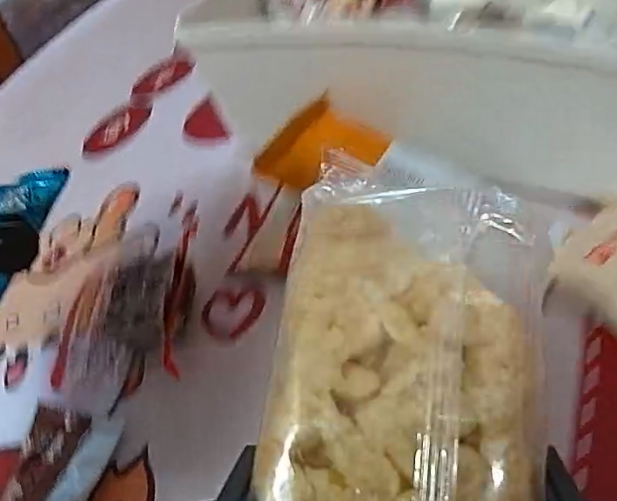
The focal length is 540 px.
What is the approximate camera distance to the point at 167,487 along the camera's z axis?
0.188 meters

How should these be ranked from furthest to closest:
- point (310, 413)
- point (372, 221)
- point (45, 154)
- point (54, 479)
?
point (45, 154), point (54, 479), point (372, 221), point (310, 413)

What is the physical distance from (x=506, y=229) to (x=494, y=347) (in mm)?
31

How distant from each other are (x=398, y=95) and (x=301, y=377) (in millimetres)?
152

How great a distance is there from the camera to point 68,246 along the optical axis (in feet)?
0.988

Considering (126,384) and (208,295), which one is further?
(208,295)

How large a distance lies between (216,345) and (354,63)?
0.134m

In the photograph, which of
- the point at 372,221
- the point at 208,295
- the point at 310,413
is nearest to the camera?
the point at 310,413

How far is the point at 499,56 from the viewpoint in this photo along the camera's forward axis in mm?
182

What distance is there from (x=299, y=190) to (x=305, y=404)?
0.424ft

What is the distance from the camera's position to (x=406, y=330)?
0.352 feet

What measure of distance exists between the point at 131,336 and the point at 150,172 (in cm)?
14.0

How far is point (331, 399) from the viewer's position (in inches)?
4.04

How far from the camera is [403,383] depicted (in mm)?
101

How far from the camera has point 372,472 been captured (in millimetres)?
93

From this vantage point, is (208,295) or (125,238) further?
(125,238)

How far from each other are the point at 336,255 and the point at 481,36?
0.372 feet

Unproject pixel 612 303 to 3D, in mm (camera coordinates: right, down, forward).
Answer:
(113, 18, 175)

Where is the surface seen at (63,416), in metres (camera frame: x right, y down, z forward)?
(-0.113, 0.070, 0.214)

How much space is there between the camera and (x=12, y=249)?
167 mm

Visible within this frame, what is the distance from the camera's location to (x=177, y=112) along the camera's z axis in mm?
367

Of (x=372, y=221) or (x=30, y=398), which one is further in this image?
(x=30, y=398)

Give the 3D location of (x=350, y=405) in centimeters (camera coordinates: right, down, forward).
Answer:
(0.8, 3.0, 10.1)
